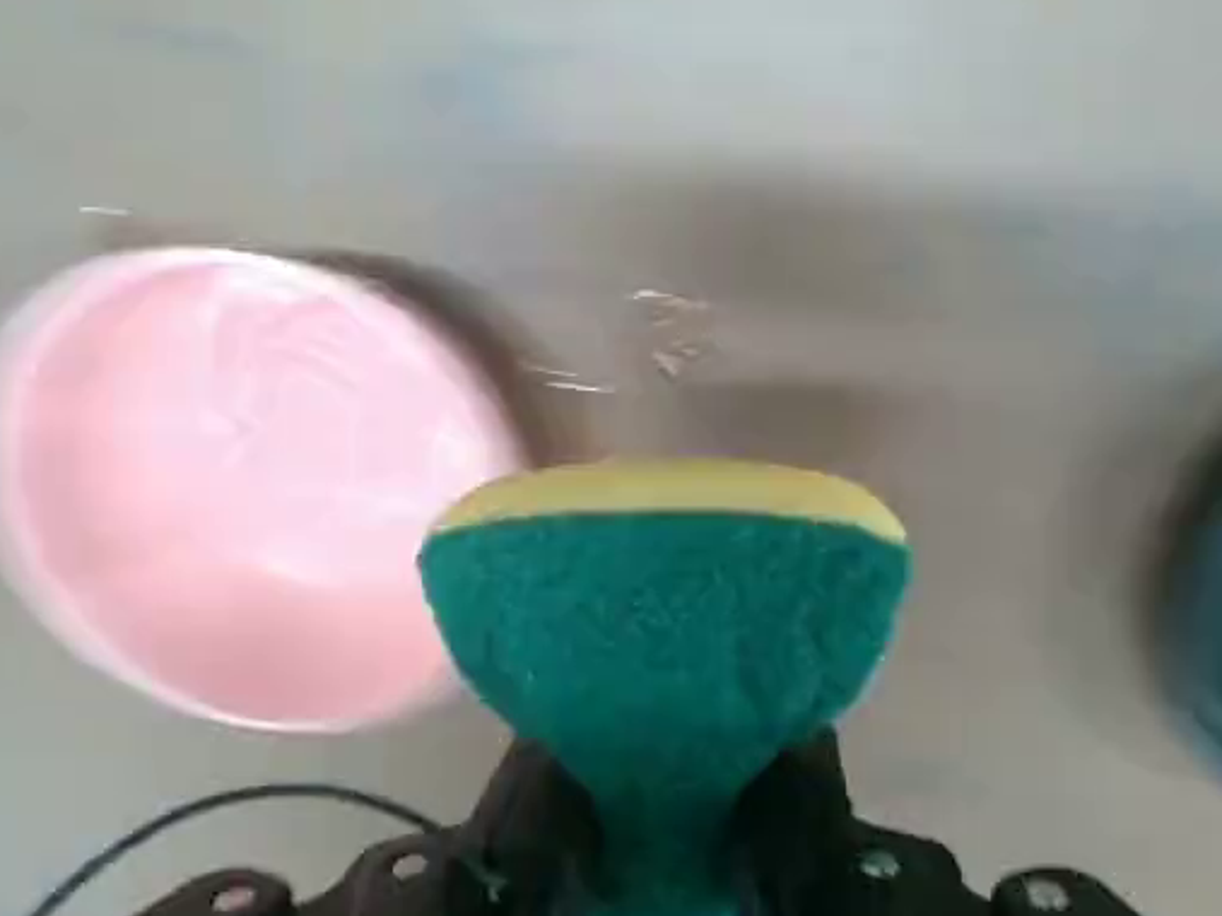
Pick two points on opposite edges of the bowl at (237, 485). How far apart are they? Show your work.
Physical size ~ 13.1 cm
Edge pixels: (166, 702), (288, 265)
Apparent size = sqrt((288 - 166)**2 + (702 - 265)**2) = 454 px
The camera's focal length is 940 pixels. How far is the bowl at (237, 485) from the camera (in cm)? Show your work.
Depth = focal length * physical size / apparent size = 940 * 13.1 / 454 = 27.1 cm
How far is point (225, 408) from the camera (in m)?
0.26
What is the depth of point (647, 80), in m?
0.25
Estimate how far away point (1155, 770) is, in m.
0.32
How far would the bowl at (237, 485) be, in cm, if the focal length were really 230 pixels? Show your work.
Depth = focal length * physical size / apparent size = 230 * 13.1 / 454 = 6.6 cm
